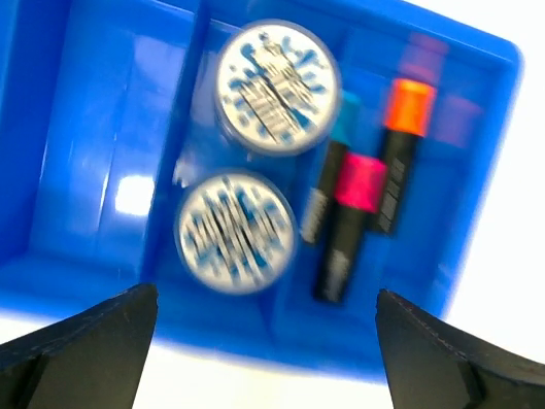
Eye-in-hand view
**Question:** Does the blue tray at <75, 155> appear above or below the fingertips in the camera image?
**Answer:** Above.

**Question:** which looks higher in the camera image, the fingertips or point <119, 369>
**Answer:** The fingertips.

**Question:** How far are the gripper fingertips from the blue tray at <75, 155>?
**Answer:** 0.181 meters.

